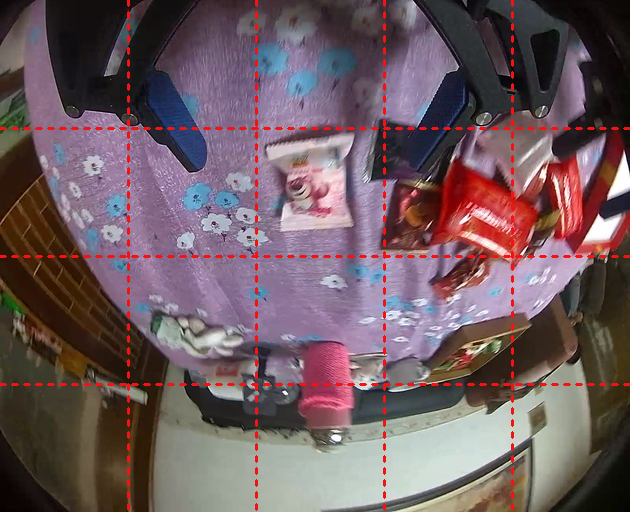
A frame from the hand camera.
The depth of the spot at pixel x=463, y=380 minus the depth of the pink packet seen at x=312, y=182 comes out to 1072 millimeters.
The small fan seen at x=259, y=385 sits 366 millimeters from the camera.
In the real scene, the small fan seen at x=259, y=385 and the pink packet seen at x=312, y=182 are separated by 373 millimeters, point to point.
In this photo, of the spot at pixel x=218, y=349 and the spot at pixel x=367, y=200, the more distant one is the spot at pixel x=218, y=349.
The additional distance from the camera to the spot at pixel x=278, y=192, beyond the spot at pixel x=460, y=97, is 126 millimeters.
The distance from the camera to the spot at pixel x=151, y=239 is 203 millimeters.
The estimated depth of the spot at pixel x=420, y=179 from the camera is 168 millimeters.
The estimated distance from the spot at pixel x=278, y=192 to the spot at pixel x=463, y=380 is 1823 millimeters.
